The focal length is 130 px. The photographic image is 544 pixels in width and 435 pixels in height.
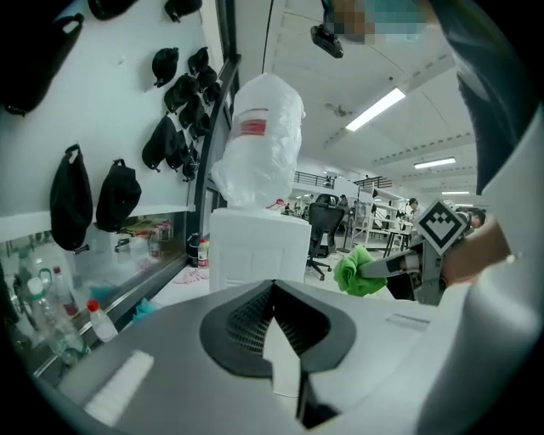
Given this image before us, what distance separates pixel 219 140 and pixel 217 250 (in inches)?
53.79

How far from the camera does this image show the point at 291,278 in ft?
1.14

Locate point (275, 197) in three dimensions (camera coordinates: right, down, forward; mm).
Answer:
(10, -60, 380)

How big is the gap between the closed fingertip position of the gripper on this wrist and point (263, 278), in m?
0.25

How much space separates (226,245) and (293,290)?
26.0 centimetres

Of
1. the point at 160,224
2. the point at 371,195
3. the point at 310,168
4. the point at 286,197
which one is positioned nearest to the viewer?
the point at 286,197

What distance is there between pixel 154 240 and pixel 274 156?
0.86 m

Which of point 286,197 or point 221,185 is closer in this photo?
point 221,185

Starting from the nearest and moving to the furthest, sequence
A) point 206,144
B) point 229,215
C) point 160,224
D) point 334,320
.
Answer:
point 334,320 < point 229,215 < point 160,224 < point 206,144

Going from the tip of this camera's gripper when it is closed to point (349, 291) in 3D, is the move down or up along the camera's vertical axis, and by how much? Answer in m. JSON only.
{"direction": "down", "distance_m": 0.088}

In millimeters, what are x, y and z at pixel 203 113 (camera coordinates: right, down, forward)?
(-458, -695, 648)

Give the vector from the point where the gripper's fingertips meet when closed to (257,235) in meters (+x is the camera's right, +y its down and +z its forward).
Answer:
(-0.044, -0.007, 0.208)

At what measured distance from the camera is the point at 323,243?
160.6 centimetres

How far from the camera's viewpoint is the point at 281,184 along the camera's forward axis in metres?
0.38

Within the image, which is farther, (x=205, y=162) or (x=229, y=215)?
(x=205, y=162)

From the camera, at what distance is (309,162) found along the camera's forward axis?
4.48 meters

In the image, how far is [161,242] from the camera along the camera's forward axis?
2.306 ft

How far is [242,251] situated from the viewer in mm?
316

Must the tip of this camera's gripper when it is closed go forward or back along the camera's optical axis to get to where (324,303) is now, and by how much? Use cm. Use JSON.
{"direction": "back", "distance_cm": 4.4}

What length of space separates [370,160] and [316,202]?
12.808 ft

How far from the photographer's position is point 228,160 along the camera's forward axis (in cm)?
32.0

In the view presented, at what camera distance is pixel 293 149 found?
37.7 cm

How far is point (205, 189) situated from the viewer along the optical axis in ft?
3.07

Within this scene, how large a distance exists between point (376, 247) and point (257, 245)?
4.80 m

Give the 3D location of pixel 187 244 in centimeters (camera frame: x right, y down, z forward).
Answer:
(-68.2, 21.5, 90.4)

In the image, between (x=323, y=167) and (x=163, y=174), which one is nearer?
(x=163, y=174)

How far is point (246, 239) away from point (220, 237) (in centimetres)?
6.6
